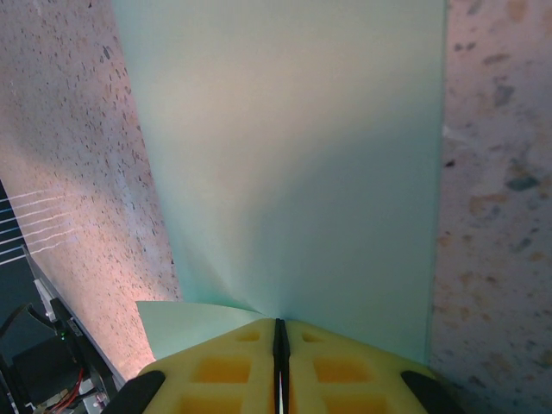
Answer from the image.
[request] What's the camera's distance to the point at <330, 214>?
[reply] 6.9 cm
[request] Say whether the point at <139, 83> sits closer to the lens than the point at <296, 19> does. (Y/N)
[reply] N
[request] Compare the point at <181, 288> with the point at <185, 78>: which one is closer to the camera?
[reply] The point at <185, 78>
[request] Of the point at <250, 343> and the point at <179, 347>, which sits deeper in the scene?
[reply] The point at <179, 347>
